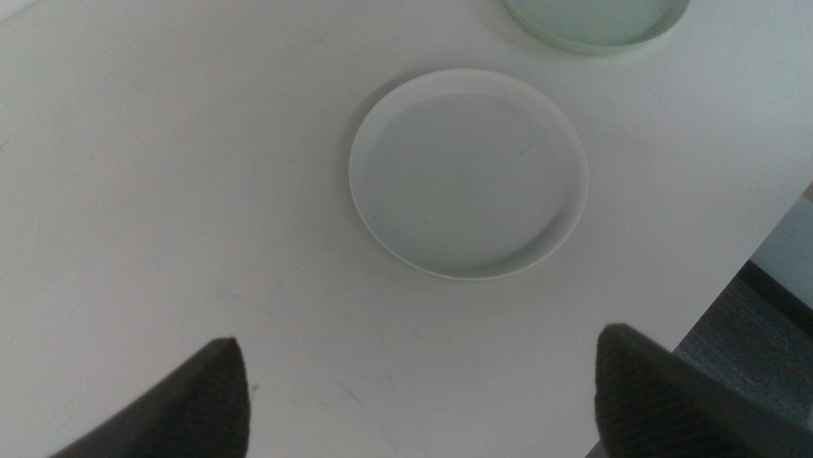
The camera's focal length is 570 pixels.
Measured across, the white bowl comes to 192 mm.
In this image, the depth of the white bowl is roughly 472 mm.
